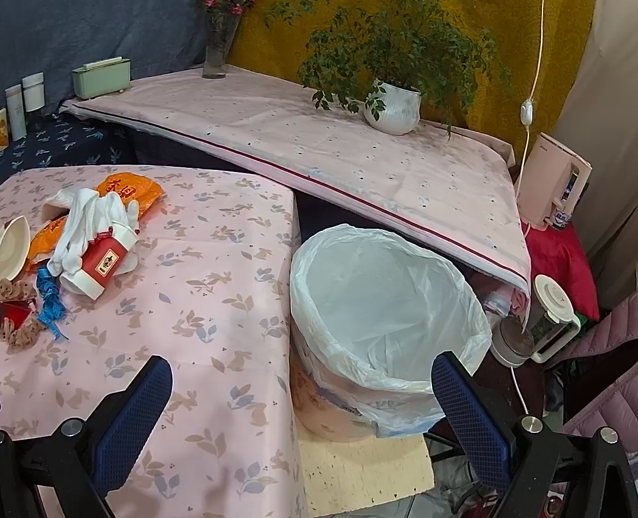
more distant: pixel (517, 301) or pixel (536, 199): Pixel (536, 199)
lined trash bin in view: True
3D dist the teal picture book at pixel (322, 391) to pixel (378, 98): No teal picture book visible
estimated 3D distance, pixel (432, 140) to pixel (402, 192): 0.447 m
